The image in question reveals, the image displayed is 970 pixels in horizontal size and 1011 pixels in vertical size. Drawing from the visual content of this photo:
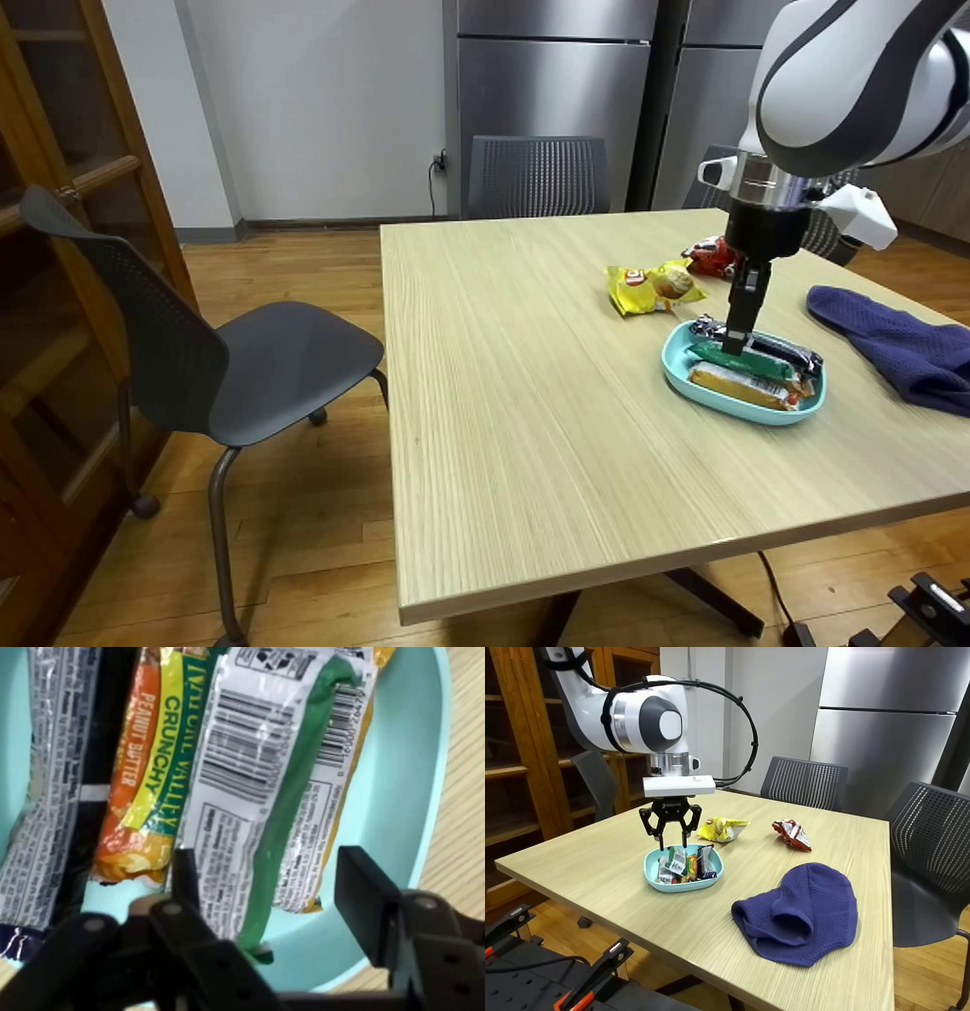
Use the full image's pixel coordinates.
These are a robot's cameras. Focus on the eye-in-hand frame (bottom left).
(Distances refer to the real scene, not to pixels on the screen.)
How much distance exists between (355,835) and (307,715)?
0.293ft

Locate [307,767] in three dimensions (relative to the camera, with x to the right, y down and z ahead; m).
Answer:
(0.021, -0.021, 0.176)

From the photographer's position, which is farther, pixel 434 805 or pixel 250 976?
pixel 434 805

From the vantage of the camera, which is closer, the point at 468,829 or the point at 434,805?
the point at 434,805

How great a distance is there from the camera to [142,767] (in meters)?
0.187

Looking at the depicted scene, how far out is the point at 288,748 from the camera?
0.551ft

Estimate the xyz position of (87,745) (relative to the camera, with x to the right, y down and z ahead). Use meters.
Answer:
(-0.054, -0.029, 0.172)

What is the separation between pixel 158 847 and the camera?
0.198 m

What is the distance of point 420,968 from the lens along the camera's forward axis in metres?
0.096

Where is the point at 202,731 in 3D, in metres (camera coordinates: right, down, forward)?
(-0.014, -0.033, 0.175)

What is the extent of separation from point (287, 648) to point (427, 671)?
0.060m

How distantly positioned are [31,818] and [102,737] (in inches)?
1.54

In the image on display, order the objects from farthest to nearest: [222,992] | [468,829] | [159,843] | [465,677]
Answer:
[468,829]
[465,677]
[159,843]
[222,992]

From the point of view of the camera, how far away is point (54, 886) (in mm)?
187

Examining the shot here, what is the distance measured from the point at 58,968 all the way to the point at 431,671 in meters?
0.165

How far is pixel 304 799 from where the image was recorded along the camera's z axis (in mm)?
199

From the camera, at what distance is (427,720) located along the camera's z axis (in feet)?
0.671

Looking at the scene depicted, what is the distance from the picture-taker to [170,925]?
115 mm

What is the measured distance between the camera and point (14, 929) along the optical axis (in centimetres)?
19.2

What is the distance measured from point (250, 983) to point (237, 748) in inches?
3.85

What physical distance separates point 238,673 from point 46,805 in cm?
7.9

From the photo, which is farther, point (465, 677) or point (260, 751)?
point (465, 677)

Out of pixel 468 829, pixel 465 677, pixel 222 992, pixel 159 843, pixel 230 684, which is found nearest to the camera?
pixel 222 992
